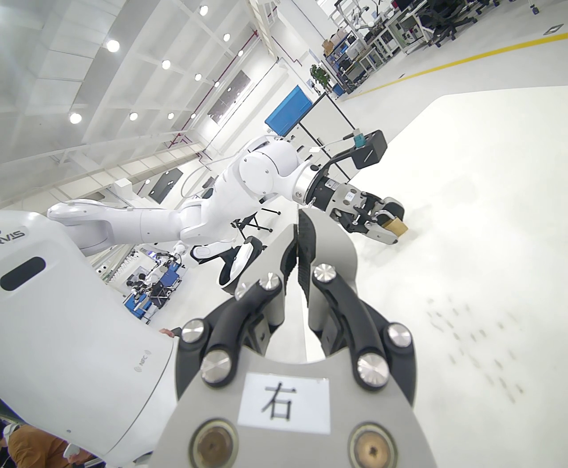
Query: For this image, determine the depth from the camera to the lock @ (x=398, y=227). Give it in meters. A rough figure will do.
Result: About 0.35 m.
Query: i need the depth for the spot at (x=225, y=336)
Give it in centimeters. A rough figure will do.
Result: 7 cm, roughly.
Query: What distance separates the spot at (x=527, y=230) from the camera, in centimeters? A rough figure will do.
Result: About 22 cm from the camera.
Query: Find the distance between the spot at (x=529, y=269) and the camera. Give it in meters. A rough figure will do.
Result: Depth: 0.20 m.
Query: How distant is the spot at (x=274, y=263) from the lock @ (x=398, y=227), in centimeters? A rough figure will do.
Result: Somewhere around 31 cm.
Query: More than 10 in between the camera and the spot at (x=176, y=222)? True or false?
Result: true
